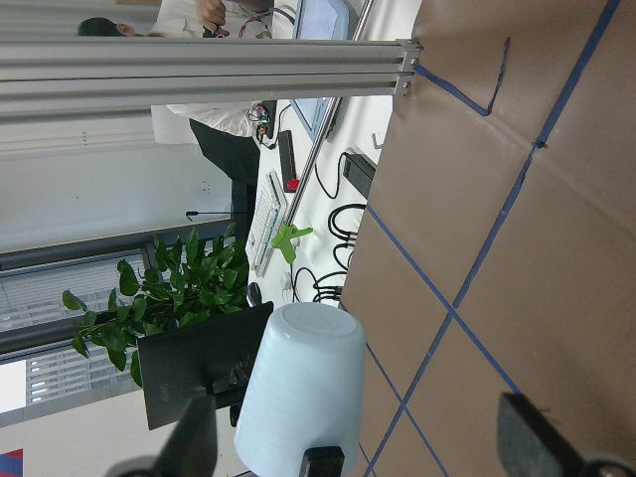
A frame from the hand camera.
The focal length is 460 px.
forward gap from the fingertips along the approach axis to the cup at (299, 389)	9 centimetres
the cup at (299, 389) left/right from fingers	2 centimetres left
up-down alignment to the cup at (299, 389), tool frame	4 centimetres down
